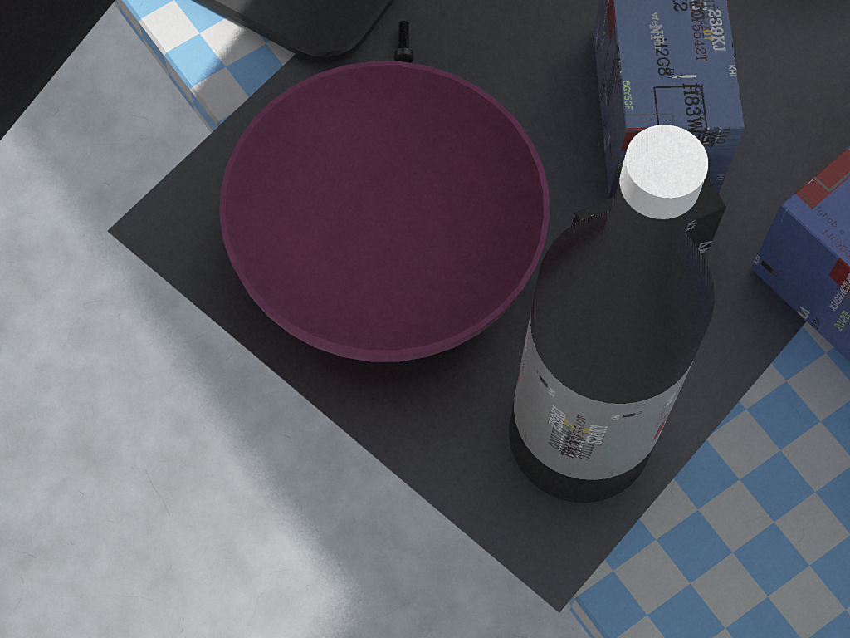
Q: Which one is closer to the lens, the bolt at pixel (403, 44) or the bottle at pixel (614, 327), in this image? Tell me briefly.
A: The bottle is closest.
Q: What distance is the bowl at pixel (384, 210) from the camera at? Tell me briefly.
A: Somewhere near 0.917 m.
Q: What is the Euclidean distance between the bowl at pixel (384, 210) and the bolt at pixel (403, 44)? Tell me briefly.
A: Around 0.106 m, point to point.
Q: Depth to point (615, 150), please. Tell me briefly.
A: I'd say 0.897 m.
